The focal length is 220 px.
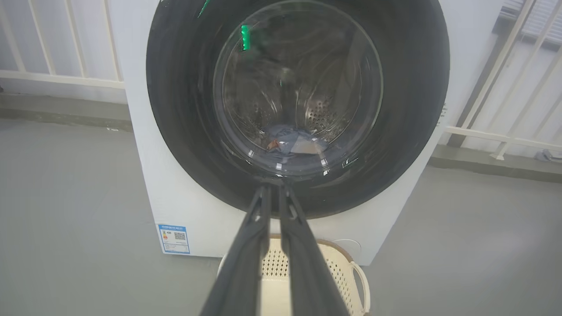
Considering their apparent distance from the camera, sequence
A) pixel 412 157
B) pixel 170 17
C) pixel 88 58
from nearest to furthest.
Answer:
pixel 170 17 < pixel 412 157 < pixel 88 58

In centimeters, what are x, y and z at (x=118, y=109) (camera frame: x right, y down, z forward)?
(-77.8, -21.7, 100.2)

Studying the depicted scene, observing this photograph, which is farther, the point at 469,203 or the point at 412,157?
the point at 469,203

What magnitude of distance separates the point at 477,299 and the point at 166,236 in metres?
0.816

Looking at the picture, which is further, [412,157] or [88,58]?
[88,58]

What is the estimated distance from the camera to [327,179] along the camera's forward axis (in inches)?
16.34

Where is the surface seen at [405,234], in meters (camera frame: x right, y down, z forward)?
(0.422, 0.272, 0.707)

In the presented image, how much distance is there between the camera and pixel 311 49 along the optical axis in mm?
351

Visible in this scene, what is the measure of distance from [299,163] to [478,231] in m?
0.820

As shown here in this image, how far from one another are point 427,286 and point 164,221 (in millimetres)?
687

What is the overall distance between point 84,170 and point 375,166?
3.278ft

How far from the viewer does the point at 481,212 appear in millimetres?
866

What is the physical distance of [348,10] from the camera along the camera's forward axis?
290 millimetres

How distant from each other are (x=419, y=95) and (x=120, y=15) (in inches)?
18.01

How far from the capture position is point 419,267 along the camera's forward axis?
599mm

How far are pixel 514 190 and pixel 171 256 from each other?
159.5cm

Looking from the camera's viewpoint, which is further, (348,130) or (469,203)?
(469,203)

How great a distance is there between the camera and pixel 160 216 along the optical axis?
1.538 feet

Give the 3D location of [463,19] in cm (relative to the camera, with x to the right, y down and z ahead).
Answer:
(27.7, -20.4, 30.2)

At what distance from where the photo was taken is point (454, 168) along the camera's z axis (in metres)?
1.183

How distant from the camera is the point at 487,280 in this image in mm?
579

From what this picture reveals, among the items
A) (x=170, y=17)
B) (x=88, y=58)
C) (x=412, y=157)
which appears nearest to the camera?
(x=170, y=17)

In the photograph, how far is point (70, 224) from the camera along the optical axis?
581mm
